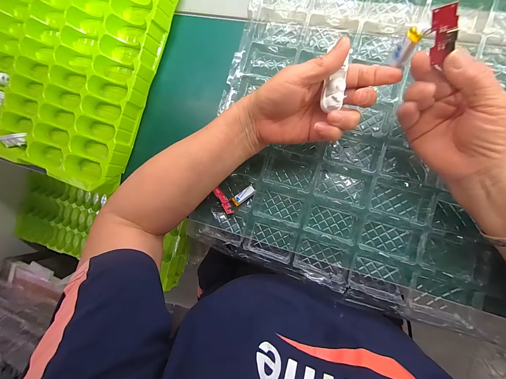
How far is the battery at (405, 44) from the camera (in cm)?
20.8
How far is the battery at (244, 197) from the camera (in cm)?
31.5
